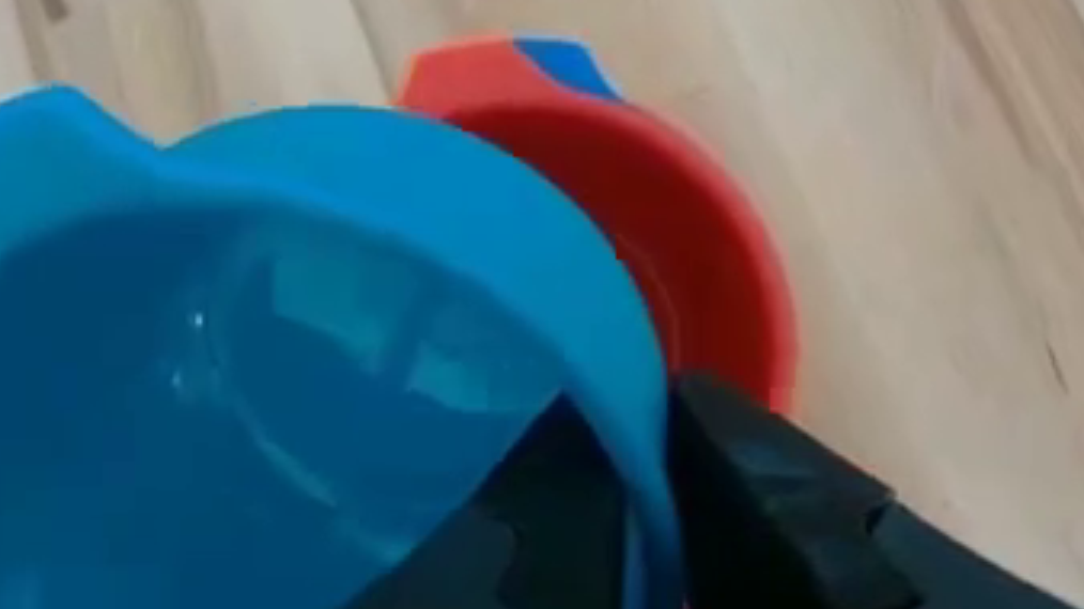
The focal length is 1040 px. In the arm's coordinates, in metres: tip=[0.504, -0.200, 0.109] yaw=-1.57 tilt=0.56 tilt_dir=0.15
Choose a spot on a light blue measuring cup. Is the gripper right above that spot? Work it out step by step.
Light blue measuring cup: pixel (261, 399)
Where the gripper would land: (657, 416)
Gap right in the picture ≈ -0.045 m
Gap up in the picture ≈ 0.001 m
Picture right, in the arm's axes = (cos(yaw), sin(yaw)) = (cos(-1.57), sin(-1.57)) = (0.001, -1.000)
Picture up, in the arm's axes = (-sin(yaw), cos(yaw)) = (1.000, 0.001)
Move = gap right × picture right + gap up × picture up = -0.045 × (0.001, -1.000) + 0.001 × (1.000, 0.001) = (0.001, 0.045) m
New position = tip + move = (0.504, -0.200) + (0.001, 0.045) = (0.505, -0.155) m
Distance to move = √(0.001² + 0.045²) = 0.045 m
Lined up (within 0.02 m)? 0.045 ≥ 0.02, so no
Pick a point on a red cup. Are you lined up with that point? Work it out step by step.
Red cup: pixel (659, 222)
Where the gripper would land: (657, 416)
Gap right in the picture ≈ 0.001 m
Gap up in the picture ≈ 0.029 m
Picture right, in the arm's axes = (cos(yaw), sin(yaw)) = (cos(-1.57), sin(-1.57)) = (0.001, -1.000)
Picture up, in the arm's axes = (-sin(yaw), cos(yaw)) = (1.000, 0.001)
Move = gap right × picture right + gap up × picture up = 0.001 × (0.001, -1.000) + 0.029 × (1.000, 0.001) = (0.029, -0.001) m
New position = tip + move = (0.504, -0.200) + (0.029, -0.001) = (0.533, -0.201) m
Distance to move = √(0.029² + (-0.001)²) = 0.029 m
Lined up (within 0.02 m)? 0.029 ≥ 0.02, so no
